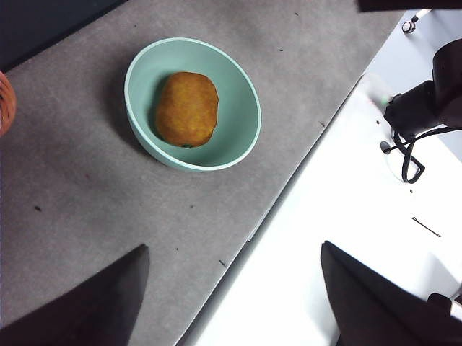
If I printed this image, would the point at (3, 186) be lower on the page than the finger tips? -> No.
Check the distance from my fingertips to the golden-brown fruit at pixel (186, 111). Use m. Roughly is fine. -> About 0.18 m straight-line.
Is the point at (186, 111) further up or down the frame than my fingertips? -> In the frame, the point at (186, 111) appears further up.
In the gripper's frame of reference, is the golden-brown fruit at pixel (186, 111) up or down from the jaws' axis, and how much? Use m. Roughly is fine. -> Shift 0.02 m up.
